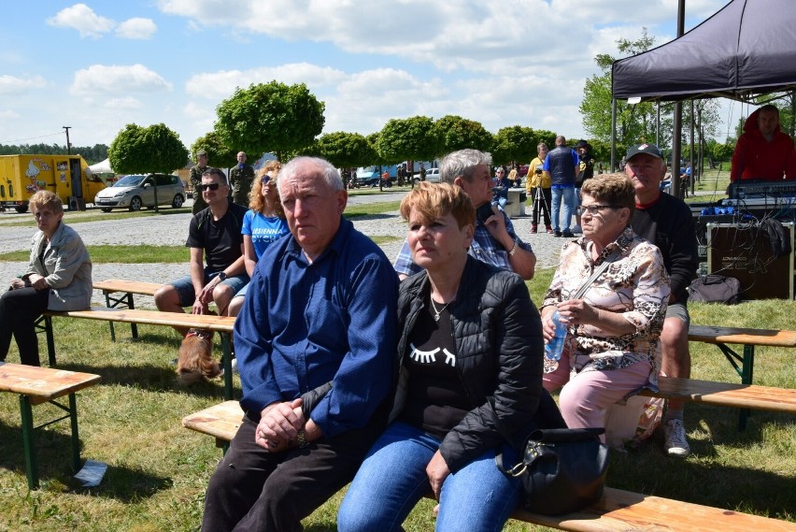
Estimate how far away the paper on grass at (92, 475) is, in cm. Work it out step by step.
Edge pixels: (101, 461), (82, 486)
Real size ≈ 17.2 cm
Size in pixels = √((101 - 82)² + (486 - 461)²) = 31 px
Focal length ≈ 730 px
Depth = focal length × real size / size in pixels = 730 × 17.2 / 31 = 405.0 cm
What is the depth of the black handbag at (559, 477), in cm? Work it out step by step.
Edge pixels: (497, 465), (608, 465)
Real size ≈ 37.0 cm
Size in pixels = 608 - 497 = 111 px
Depth = focal length × real size / size in pixels = 730 × 37.0 / 111 = 243.3 cm
